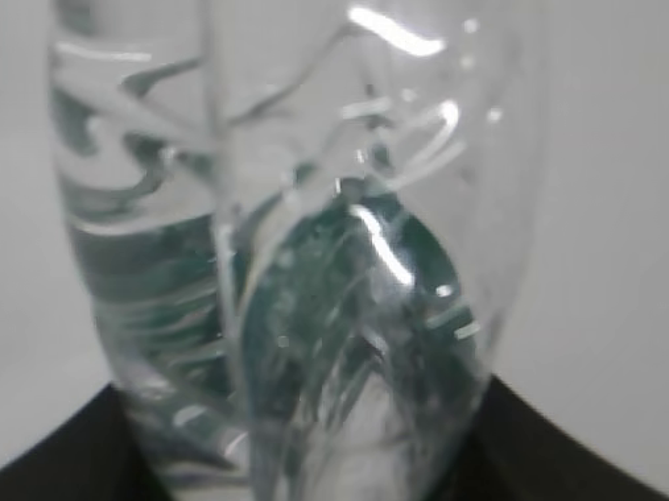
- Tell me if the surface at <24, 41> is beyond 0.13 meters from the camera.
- Yes.
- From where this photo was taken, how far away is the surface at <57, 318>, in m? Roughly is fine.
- Approx. 0.29 meters.
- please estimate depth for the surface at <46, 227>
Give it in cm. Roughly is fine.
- Approx. 28 centimeters.
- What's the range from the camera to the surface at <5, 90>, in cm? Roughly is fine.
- Approx. 25 centimeters.
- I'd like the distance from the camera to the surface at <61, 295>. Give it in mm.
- Approx. 294 millimeters.
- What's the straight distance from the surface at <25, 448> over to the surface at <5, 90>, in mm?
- Approx. 152 millimeters.
